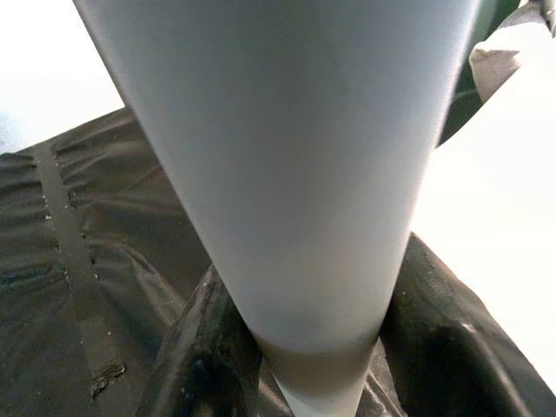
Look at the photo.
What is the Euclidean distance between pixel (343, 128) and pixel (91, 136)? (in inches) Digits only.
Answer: 15.9
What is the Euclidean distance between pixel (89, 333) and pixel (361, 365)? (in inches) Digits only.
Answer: 7.9
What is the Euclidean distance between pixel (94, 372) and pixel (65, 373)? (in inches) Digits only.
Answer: 0.6
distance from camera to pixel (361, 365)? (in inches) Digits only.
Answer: 3.0
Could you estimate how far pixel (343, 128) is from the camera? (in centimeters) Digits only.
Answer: 4.2
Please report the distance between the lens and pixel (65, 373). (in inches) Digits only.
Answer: 7.8
